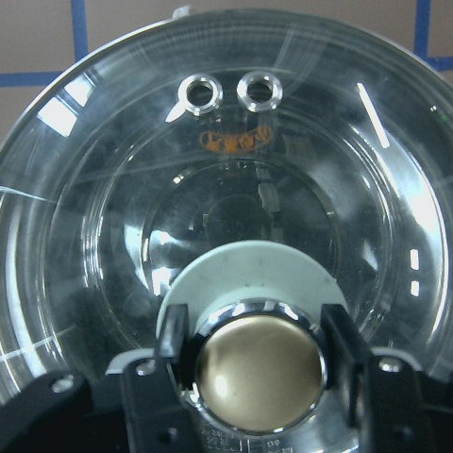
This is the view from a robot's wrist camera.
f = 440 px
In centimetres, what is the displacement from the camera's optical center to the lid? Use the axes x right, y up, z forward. (-0.6, 4.1, 19.2)
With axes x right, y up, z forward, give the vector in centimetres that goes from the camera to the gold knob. (1.0, -4.3, 13.0)
